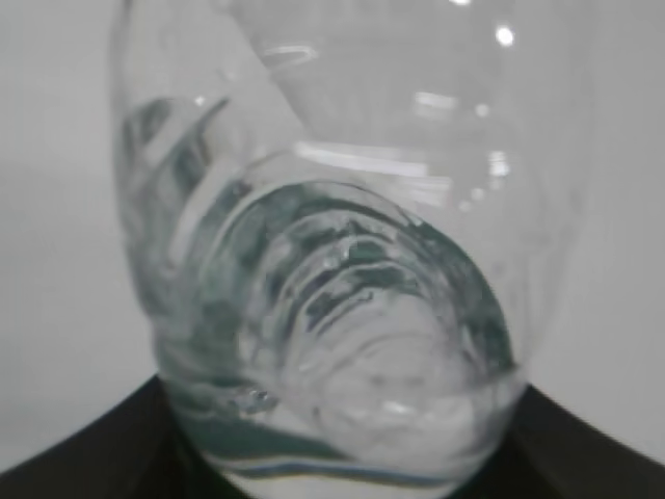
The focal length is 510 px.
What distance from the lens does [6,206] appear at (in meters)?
0.260

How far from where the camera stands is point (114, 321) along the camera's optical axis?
25.8 cm

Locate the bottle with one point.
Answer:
[344, 301]

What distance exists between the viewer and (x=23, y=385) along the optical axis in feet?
0.683

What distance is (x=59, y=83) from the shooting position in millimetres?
354

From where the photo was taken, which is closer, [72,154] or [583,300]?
[72,154]

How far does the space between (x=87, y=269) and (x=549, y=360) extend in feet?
1.167

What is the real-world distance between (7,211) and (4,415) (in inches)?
4.28

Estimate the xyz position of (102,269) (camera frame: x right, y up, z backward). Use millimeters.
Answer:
(-124, -21, -274)

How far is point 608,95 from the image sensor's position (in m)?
0.418

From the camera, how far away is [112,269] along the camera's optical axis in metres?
0.279

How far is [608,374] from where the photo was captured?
40.7 centimetres

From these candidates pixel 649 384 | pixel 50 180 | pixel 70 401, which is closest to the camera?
pixel 70 401

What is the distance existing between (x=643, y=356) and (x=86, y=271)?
395mm

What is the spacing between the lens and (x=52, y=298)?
243 mm

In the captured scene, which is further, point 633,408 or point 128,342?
point 633,408

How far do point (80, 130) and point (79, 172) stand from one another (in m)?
0.042

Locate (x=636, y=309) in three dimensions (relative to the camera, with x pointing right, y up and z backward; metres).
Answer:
(0.233, -0.061, -0.396)
